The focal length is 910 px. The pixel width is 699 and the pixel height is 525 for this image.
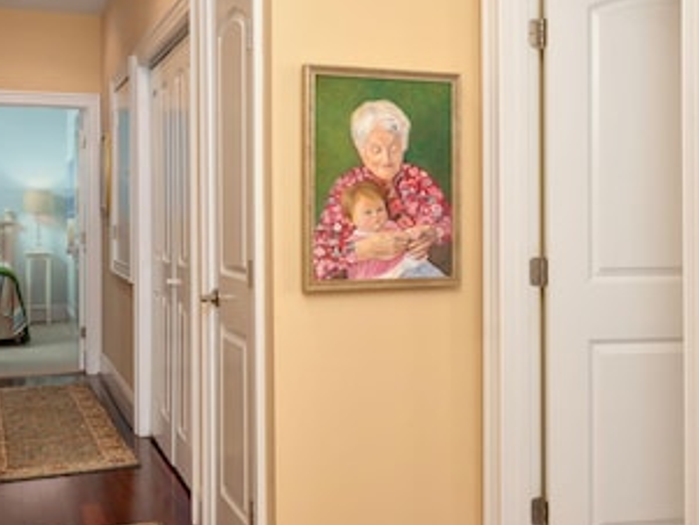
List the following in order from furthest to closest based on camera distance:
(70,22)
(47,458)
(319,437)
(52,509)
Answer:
1. (70,22)
2. (47,458)
3. (52,509)
4. (319,437)

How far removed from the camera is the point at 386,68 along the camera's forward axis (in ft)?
8.81

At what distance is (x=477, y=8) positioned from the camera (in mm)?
2772

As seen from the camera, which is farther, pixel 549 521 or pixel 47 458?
pixel 47 458

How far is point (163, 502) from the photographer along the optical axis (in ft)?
12.8

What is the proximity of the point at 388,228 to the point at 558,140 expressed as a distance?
567 millimetres

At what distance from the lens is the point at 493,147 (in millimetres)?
2698

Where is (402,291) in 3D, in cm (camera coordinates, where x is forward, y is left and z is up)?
(273, -16, -9)

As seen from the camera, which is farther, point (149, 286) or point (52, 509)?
point (149, 286)

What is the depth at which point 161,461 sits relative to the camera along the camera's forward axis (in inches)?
180

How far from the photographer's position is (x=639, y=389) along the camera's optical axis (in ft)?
9.00

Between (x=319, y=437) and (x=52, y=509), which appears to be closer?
(x=319, y=437)

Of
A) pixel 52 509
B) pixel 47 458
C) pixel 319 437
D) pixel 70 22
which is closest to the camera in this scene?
pixel 319 437

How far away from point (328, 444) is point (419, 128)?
96 centimetres

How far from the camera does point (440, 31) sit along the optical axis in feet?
8.99

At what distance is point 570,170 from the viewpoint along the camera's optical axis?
2.69m

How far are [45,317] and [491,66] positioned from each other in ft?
27.8

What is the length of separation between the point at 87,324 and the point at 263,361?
15.1 ft

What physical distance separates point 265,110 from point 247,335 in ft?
2.33

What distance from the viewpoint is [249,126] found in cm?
280

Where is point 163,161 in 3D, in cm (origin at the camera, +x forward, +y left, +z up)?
(447, 89, 49)

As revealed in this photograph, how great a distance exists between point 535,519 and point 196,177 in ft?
5.69

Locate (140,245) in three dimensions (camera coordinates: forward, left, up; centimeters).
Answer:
(502, 113, 10)
